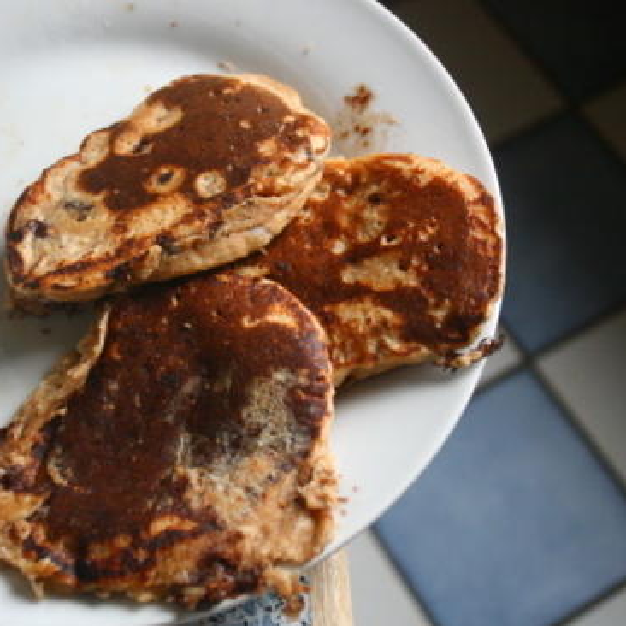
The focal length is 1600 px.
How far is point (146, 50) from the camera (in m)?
1.08
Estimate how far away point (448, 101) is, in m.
1.04
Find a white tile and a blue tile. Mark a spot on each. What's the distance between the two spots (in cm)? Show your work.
White tile: at (501, 360), depth ≈ 135.8 cm
Blue tile: at (577, 231), depth ≈ 139.6 cm
Difference in the image plane ≈ 13.2 cm
Depth difference = 139.6 - 135.8 = 3.8 cm
Straight-line distance = √(difference in the image plane² + depth difference²) = √(13.2² + 3.8²) = 13.7 cm
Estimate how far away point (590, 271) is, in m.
1.39
